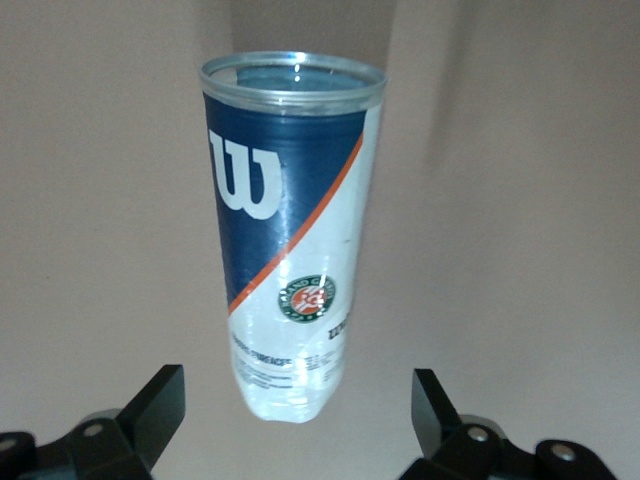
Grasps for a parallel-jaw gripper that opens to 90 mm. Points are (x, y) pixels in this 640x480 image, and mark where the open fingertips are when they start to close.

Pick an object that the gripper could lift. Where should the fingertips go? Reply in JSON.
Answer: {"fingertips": [[211, 268], [370, 277]]}

